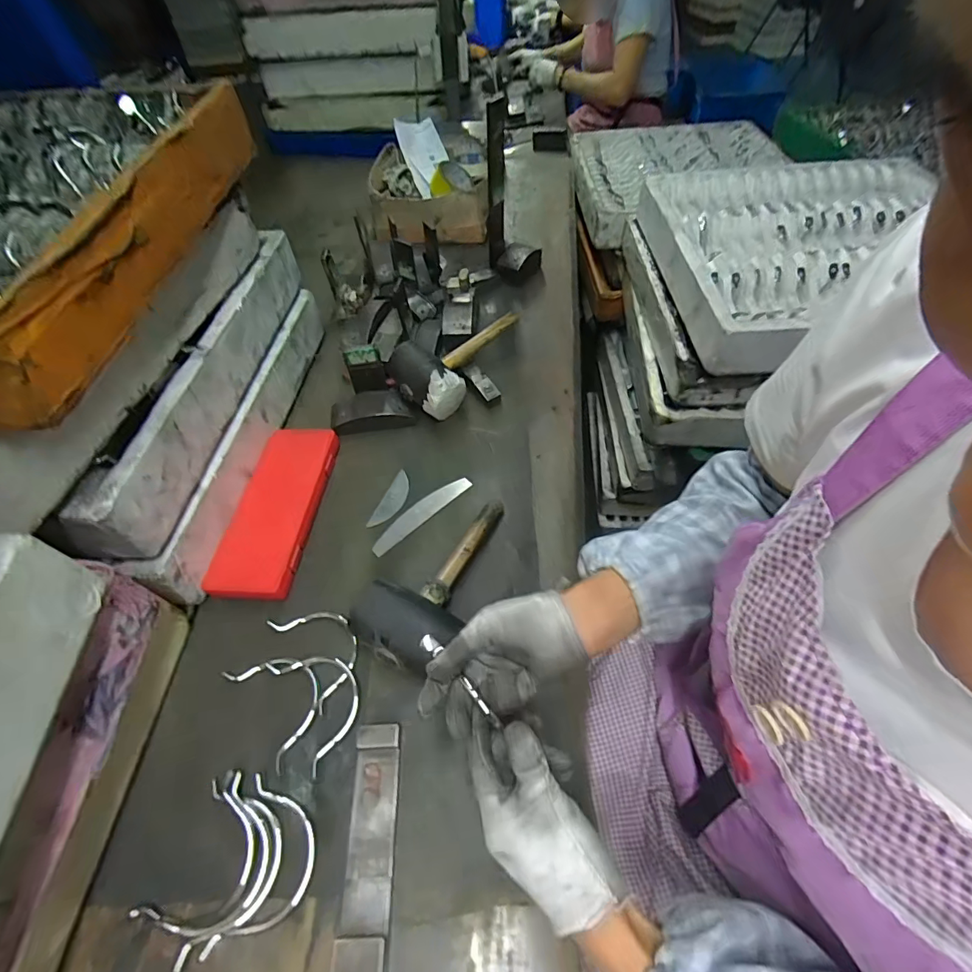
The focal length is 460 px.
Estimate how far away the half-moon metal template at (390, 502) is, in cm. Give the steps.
Endpoints: (405, 471), (368, 528)
Actual size ≈ 9.3 cm
Apparent size = √((405 - 368)² + (528 - 471)²) = 68 px
Distance = focal length · actual size / apparent size = 460 · 9.3 / 68 = 62.9 cm
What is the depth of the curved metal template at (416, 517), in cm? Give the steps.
Endpoints: (372, 551), (465, 478)
Actual size ≈ 15.8 cm
Apparent size = √((465 - 372)² + (551 - 478)²) = 118 px
Distance = focal length · actual size / apparent size = 460 · 15.8 / 118 = 61.6 cm
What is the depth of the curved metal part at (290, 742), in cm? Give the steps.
Endpoints: (223, 673), (279, 774)
Actual size ≈ 11.9 cm
Apparent size = √((279 - 223)² + (774 - 673)²) = 115 px
Distance = focal length · actual size / apparent size = 460 · 11.9 / 115 = 47.6 cm
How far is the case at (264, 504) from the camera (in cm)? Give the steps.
Endpoints: (303, 429), (240, 598)
Actual size ≈ 23.4 cm
Apparent size = √((303 - 240)² + (598 - 429)²) = 180 px
Distance = focal length · actual size / apparent size = 460 · 23.4 / 180 = 59.8 cm
